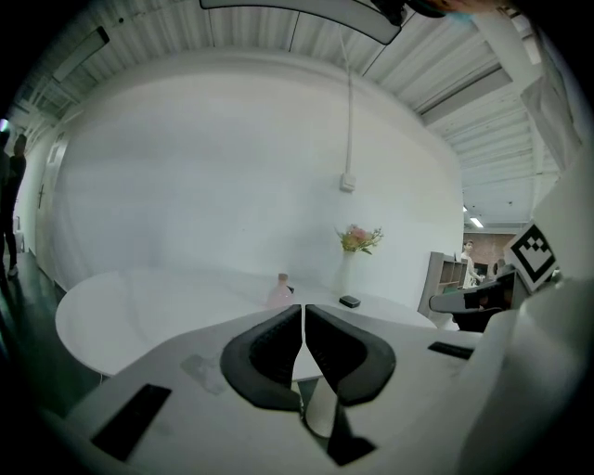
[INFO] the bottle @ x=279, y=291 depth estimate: 39.8 cm.
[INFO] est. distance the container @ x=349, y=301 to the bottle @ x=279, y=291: 26.4 cm.
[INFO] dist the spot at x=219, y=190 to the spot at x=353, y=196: 72.3 cm.
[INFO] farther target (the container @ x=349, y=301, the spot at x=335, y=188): The spot at x=335, y=188.
